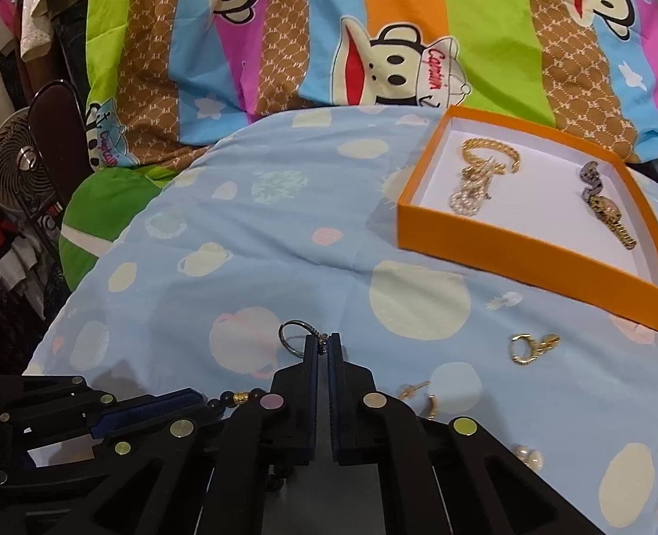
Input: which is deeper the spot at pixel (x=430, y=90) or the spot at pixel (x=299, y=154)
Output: The spot at pixel (x=430, y=90).
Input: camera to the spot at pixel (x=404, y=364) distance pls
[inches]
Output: Maybe 4.9 in.
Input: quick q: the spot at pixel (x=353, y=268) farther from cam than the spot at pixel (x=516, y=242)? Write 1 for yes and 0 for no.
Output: 1
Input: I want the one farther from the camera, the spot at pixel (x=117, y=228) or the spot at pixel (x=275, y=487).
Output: The spot at pixel (x=117, y=228) is the more distant one.
